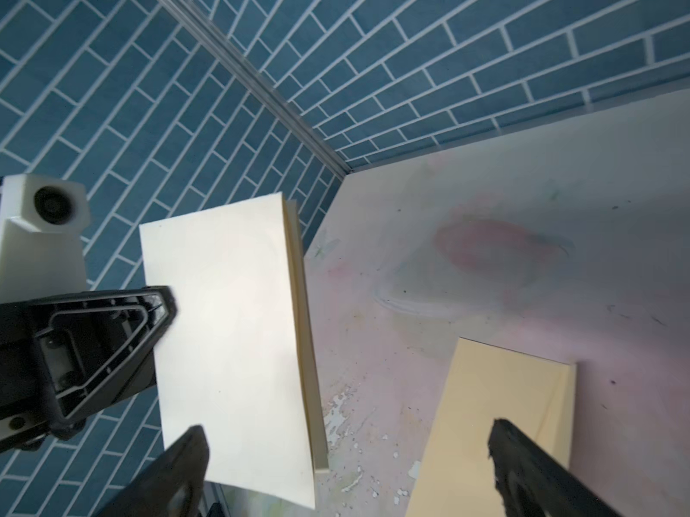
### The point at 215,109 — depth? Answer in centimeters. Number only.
67.0

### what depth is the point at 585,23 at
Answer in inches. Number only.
13.4

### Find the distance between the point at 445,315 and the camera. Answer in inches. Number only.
15.0

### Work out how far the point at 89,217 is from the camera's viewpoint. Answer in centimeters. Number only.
20.1

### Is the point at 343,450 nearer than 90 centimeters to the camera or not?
yes

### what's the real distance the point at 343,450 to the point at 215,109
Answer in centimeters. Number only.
69.0

